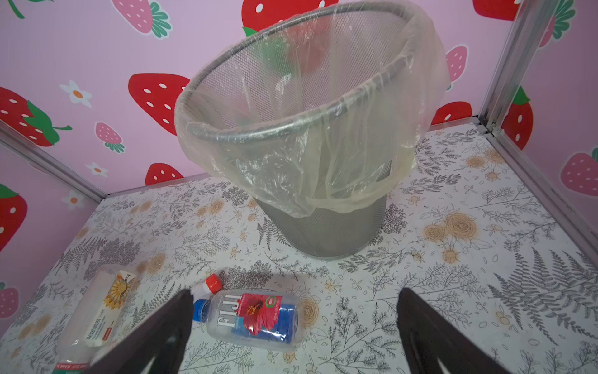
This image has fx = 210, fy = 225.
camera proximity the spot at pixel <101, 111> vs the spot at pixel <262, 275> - the spot at pixel <262, 275>
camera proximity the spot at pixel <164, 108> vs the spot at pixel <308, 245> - the spot at pixel <308, 245>
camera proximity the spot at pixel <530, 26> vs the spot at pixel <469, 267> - the spot at pixel <469, 267>
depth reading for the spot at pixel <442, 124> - 0.503 m
